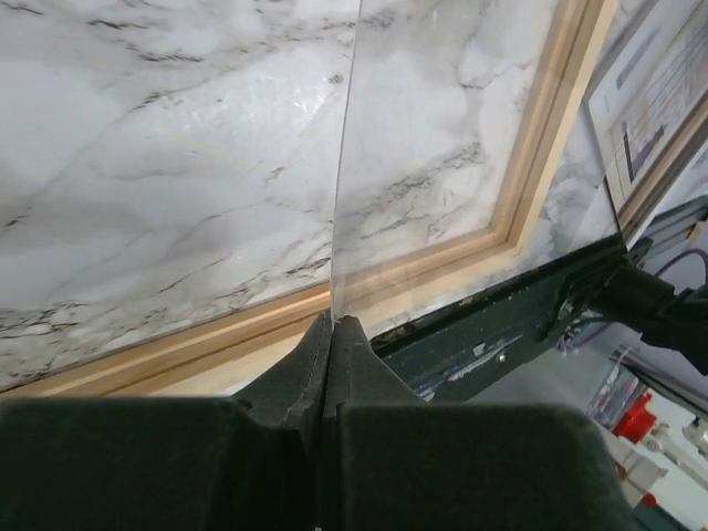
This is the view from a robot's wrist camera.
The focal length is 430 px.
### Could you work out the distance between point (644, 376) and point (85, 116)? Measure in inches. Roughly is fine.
36

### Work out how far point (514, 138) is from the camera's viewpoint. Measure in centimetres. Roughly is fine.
25

